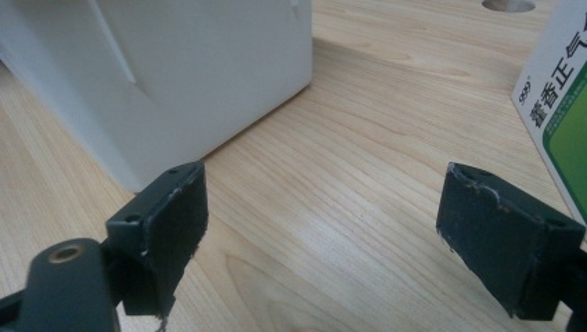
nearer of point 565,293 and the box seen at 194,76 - point 565,293
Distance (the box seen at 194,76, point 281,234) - 9 cm
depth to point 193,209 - 9 cm
